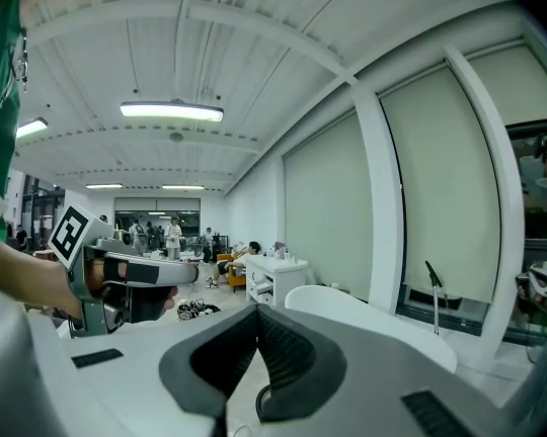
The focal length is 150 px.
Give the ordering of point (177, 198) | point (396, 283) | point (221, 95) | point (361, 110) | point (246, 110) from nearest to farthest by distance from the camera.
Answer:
1. point (396, 283)
2. point (361, 110)
3. point (221, 95)
4. point (246, 110)
5. point (177, 198)

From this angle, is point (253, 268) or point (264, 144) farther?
point (264, 144)

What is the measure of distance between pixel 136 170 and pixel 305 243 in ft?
14.789

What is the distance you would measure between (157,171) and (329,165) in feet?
13.890

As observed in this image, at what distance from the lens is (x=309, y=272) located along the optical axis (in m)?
1.808

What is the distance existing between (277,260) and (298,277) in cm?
43.5

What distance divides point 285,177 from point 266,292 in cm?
188.5

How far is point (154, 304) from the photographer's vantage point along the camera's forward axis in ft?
0.422

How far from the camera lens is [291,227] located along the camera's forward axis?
244.0 cm

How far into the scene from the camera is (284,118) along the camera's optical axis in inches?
81.53

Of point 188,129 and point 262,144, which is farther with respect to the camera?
point 262,144

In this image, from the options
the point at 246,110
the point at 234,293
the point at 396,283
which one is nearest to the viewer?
the point at 396,283

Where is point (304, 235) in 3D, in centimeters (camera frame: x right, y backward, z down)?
(44.4, -216.9, 23.7)

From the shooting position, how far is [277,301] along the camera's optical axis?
1.612m

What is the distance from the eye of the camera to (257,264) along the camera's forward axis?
6.464ft

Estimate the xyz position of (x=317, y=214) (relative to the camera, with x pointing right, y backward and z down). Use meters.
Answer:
(0.575, -1.974, -0.049)

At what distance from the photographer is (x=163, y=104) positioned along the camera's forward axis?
1.166 m

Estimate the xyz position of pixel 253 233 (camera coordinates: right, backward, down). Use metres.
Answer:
(-0.440, -3.375, 0.328)

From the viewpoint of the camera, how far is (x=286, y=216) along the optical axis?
257.3 cm

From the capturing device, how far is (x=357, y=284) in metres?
1.411

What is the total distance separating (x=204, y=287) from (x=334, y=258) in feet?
8.381

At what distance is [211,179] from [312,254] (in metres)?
3.547

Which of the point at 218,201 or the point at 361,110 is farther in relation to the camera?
the point at 218,201
